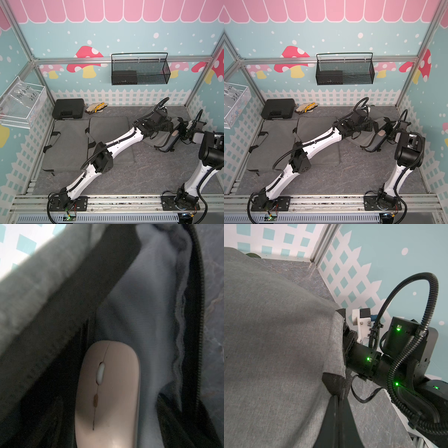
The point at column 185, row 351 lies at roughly 8 cm from the camera.
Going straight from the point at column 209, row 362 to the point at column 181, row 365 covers 2 cm.
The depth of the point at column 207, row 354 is 8 cm.
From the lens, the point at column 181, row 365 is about 8 cm away.
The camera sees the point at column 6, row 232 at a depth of 24 cm.
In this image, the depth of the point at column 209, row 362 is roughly 8 cm.
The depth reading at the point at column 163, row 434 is 9 cm.
